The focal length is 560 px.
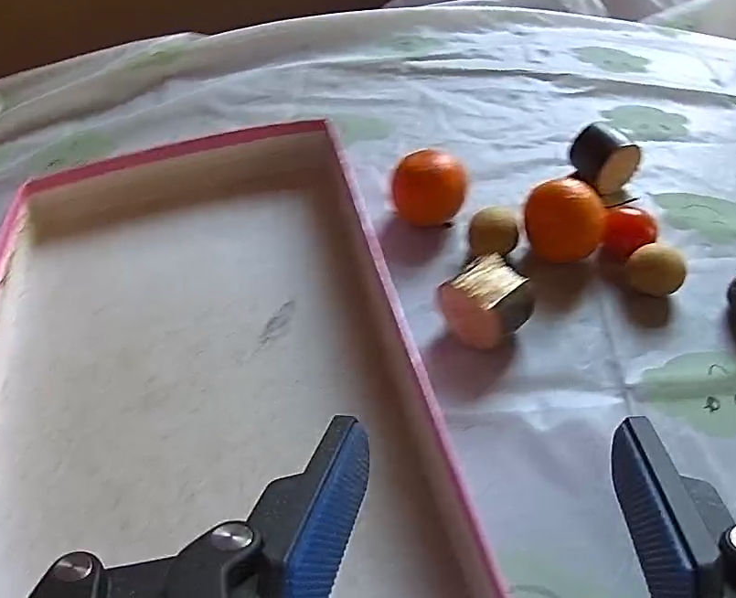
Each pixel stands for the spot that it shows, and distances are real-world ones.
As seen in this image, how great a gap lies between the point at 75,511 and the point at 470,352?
17.5cm

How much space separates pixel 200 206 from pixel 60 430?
5.57 inches

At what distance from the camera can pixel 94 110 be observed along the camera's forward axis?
1.258 ft

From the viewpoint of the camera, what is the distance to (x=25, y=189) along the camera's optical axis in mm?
275

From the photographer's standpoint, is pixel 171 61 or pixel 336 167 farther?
pixel 171 61

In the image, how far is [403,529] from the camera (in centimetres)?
18.0

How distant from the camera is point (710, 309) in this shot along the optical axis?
0.767ft

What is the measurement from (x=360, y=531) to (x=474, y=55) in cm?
35.2

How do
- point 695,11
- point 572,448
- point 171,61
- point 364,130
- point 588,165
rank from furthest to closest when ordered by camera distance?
point 695,11, point 171,61, point 364,130, point 588,165, point 572,448

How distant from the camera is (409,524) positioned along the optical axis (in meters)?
0.181

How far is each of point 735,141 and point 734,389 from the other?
0.725 feet

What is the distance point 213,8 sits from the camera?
3.892 ft

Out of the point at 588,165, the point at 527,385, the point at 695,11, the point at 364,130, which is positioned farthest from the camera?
the point at 695,11

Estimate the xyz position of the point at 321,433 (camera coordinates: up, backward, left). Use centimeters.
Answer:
(-5.0, -20.6, 1.8)

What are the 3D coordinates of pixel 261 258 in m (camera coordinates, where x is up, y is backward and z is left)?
(0.019, -0.268, 0.052)

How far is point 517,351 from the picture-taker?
0.751 feet

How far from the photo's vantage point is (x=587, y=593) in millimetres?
158

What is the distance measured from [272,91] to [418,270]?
7.59 inches

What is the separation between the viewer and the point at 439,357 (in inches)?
9.03

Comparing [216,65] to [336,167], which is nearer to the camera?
[336,167]

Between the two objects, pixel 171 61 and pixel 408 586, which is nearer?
pixel 408 586

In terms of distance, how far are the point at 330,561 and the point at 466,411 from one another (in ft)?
0.422

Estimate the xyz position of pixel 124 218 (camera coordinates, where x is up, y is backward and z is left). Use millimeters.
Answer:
(43, -294, 139)
